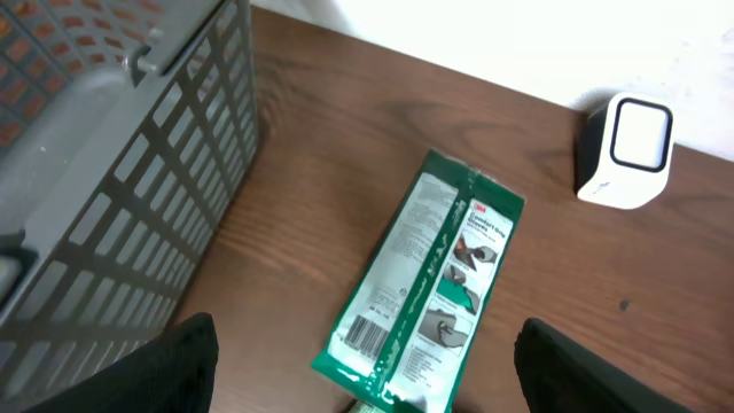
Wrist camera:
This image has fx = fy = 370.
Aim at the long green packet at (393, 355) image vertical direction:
Down
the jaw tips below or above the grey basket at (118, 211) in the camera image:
Below
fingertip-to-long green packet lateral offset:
Right by 0.9 in
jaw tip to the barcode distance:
11.2 in
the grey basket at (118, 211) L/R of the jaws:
Left
